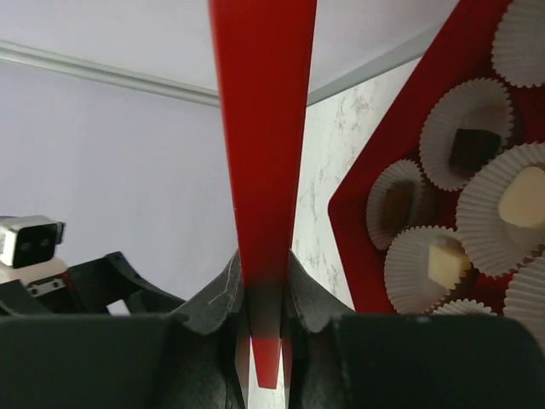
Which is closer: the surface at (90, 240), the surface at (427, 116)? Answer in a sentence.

I'd say the surface at (427, 116).

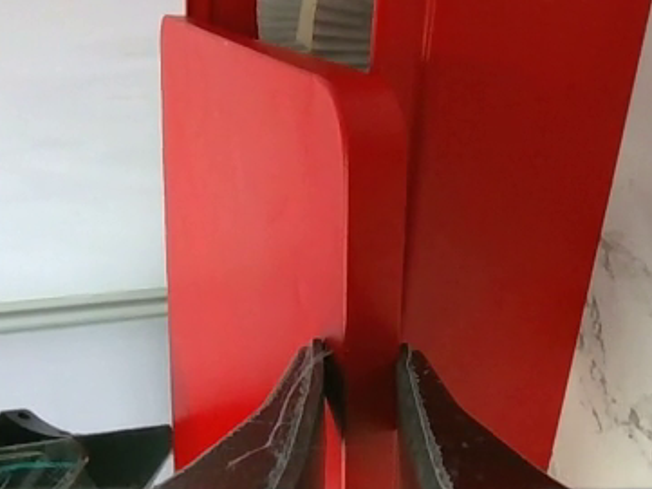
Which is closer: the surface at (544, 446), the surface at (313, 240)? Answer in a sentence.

I'd say the surface at (313, 240).

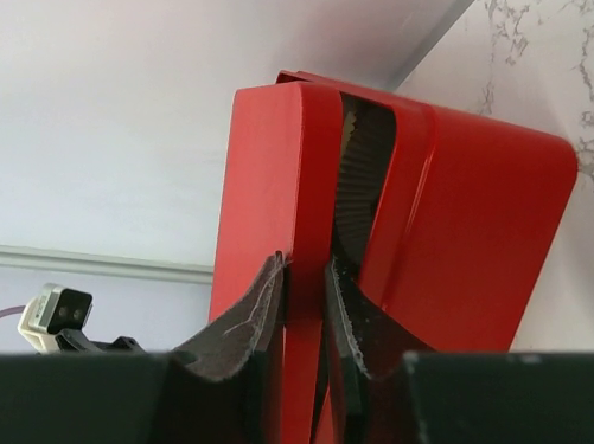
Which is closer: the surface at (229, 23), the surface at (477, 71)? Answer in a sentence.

I'd say the surface at (477, 71).

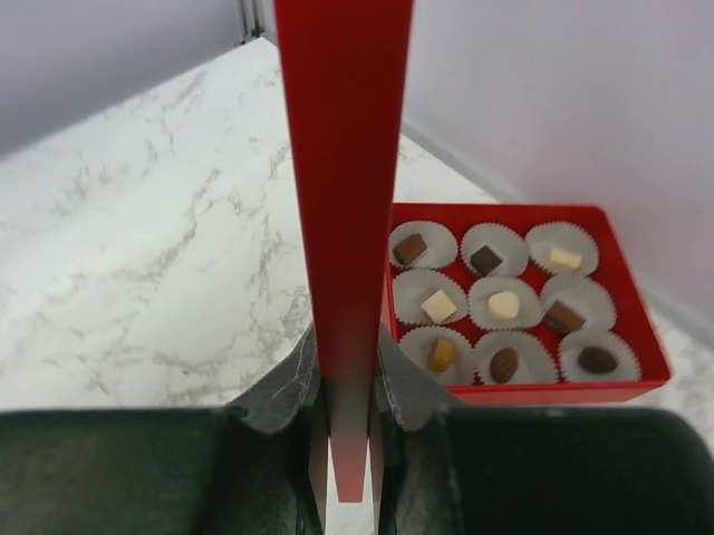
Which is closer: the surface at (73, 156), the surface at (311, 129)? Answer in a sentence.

I'd say the surface at (311, 129).

